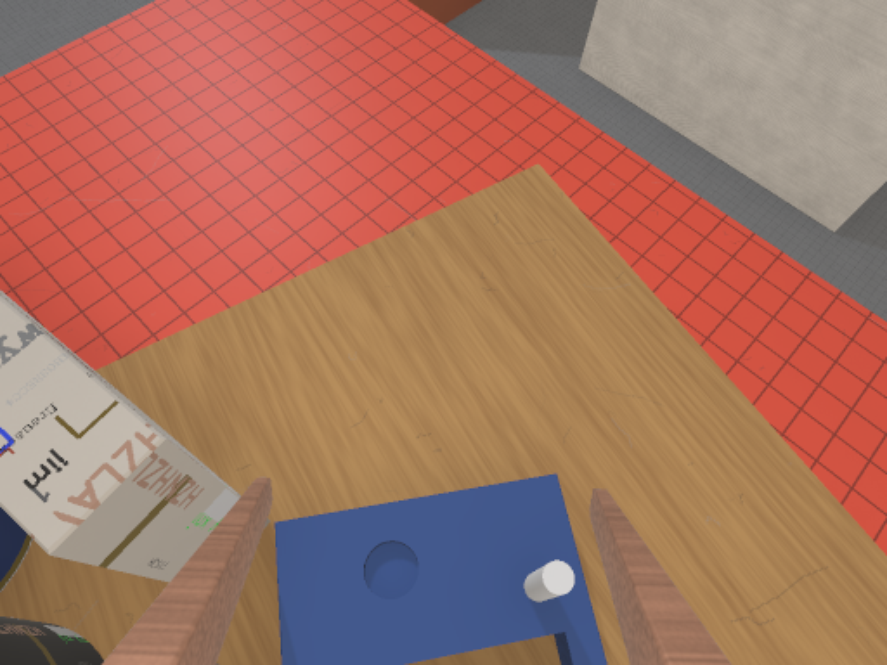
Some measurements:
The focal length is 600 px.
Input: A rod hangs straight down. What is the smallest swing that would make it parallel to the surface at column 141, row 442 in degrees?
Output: 89 deg
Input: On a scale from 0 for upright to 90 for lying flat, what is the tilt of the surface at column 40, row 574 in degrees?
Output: 90 deg
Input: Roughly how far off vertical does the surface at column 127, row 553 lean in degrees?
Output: 0 deg
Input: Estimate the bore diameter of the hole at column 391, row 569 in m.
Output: 0.02 m
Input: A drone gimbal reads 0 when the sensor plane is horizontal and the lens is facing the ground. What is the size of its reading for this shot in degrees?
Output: 27 deg
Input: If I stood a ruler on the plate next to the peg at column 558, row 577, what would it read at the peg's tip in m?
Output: 0.04 m
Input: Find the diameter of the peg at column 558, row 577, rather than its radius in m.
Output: 0.01 m
